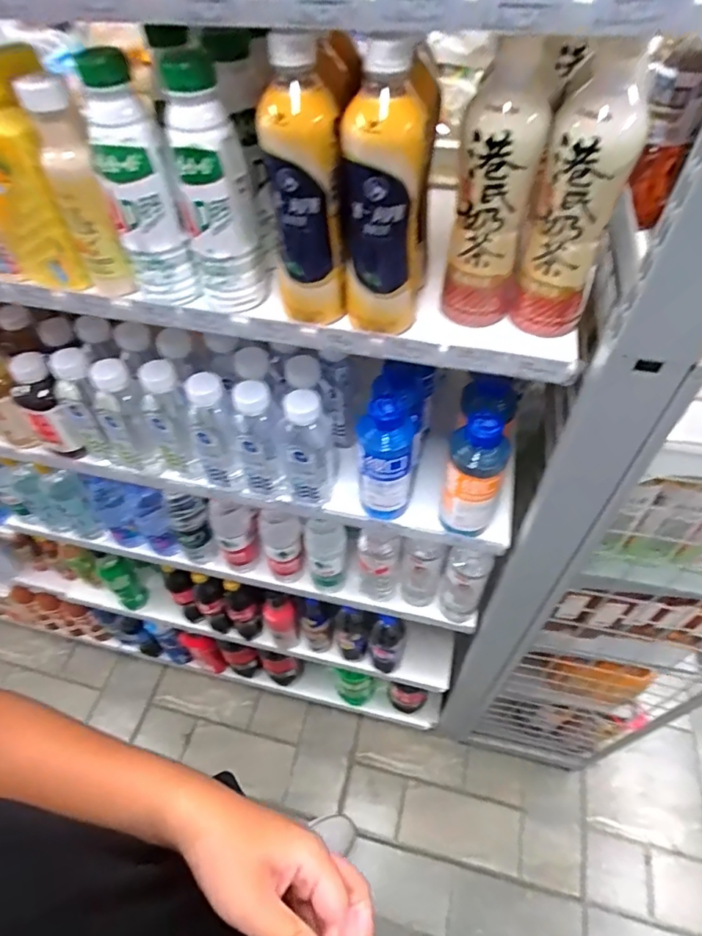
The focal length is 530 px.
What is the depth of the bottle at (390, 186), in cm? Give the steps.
Endpoints: (384, 38), (384, 334)
True size: about 23.4 cm
Size in pixels = 334 - 38 = 296 px
Distance from the camera = focal length * true size / size in pixels = 530 * 23.4 / 296 = 41.9 cm
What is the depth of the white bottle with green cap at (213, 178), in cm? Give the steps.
Endpoints: (187, 46), (239, 311)
True size: about 23.7 cm
Size in pixels = sqrt((239 - 187)^2 + (311 - 46)^2) = 270 px
Distance from the camera = focal length * true size / size in pixels = 530 * 23.7 / 270 = 46.5 cm
